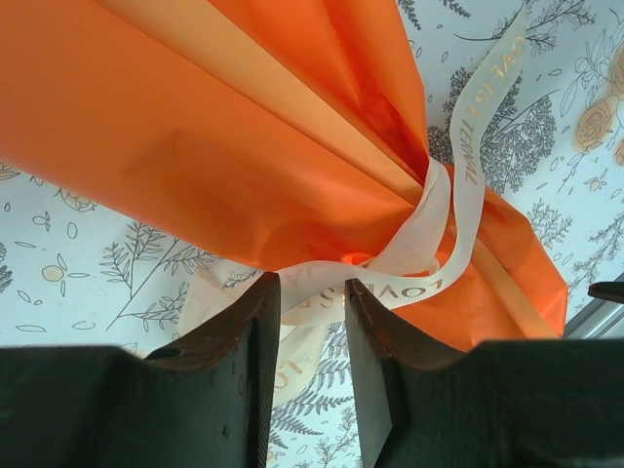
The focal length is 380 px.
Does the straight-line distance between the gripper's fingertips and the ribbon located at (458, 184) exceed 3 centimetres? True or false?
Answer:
true
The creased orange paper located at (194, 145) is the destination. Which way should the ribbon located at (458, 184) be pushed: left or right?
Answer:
left
